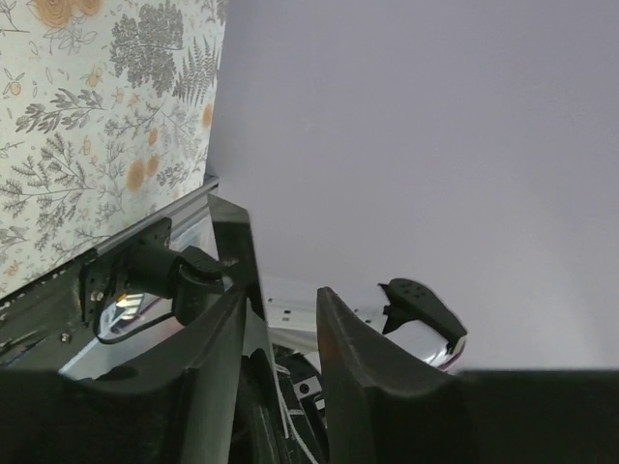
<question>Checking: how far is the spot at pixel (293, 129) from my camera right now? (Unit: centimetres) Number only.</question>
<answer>73.9</answer>
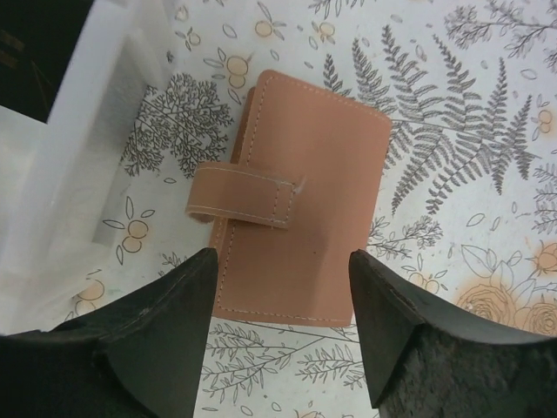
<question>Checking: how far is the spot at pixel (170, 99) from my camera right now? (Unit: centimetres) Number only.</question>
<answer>18.8</answer>
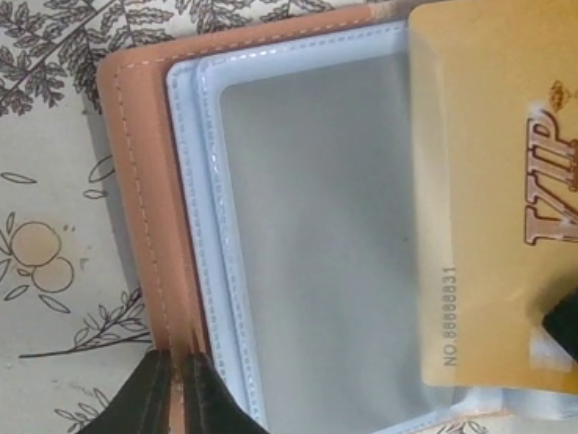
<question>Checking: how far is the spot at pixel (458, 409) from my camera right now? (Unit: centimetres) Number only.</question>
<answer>16.4</answer>
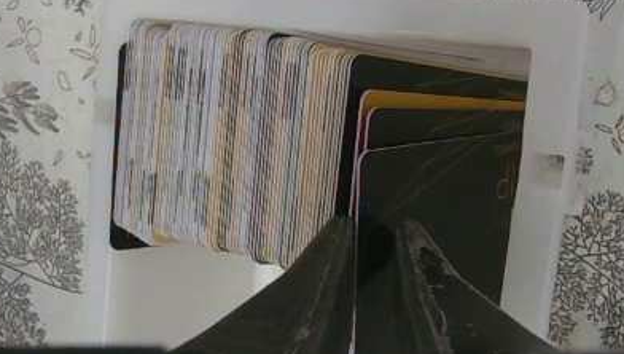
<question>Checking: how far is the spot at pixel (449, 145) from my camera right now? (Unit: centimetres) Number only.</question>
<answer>15.9</answer>
